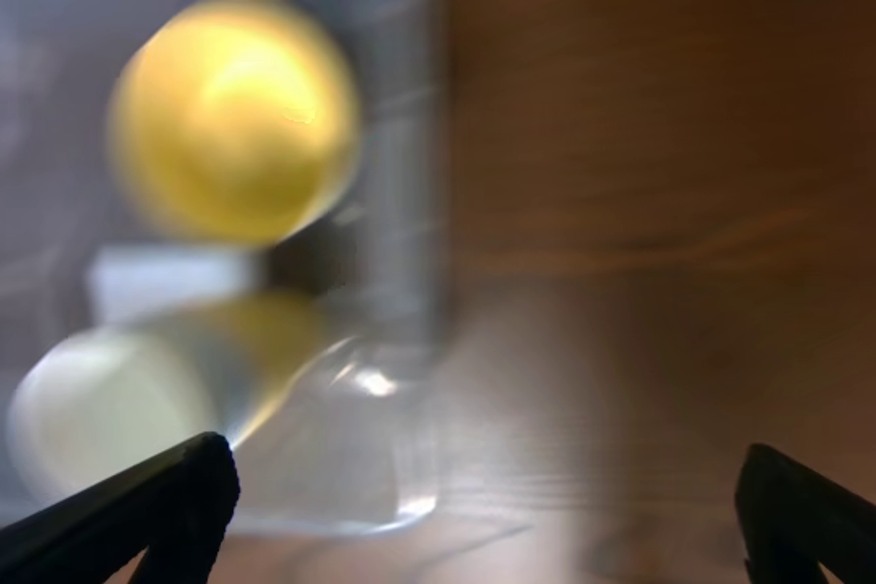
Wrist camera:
Is the yellow bowl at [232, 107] found on the right side of the jaws from the camera's view? Return a boolean.
false
If the end effector travels 47 cm straight along where it's pointed, does it stop short of the yellow bowl? Return a boolean.
false
